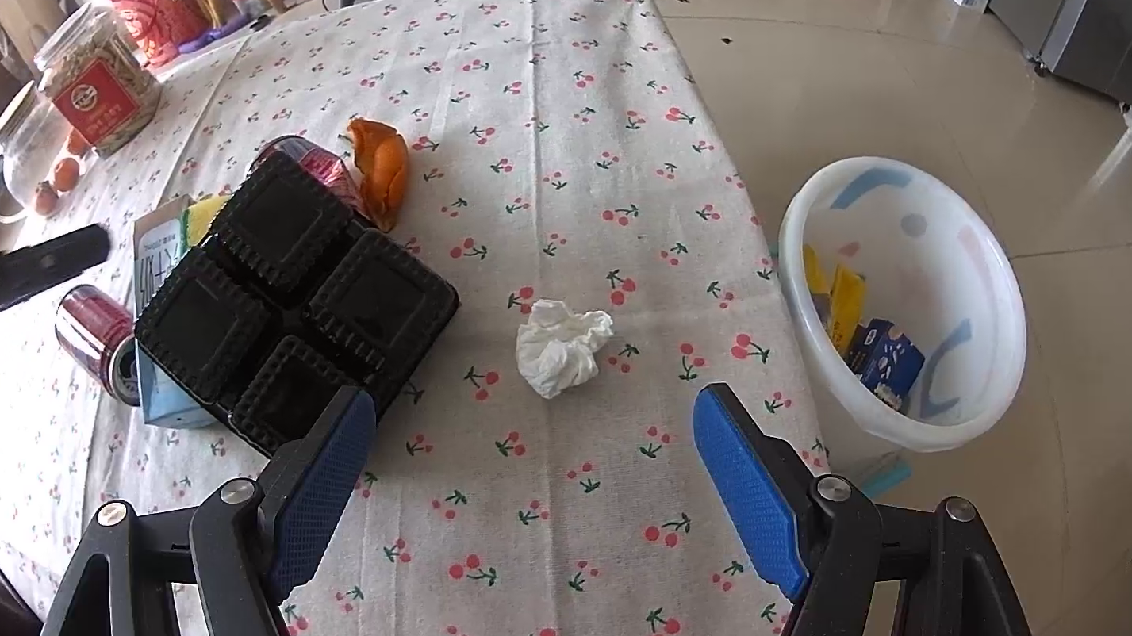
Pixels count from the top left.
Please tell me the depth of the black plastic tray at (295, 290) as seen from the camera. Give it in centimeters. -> 17.4 centimeters.
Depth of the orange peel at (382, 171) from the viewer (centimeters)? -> 25.9 centimeters.
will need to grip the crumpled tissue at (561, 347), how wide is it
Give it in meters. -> 0.034 meters.
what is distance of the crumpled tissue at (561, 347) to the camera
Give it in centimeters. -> 19.4 centimeters.
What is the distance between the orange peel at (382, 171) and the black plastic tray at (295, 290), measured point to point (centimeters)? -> 10.5 centimeters.
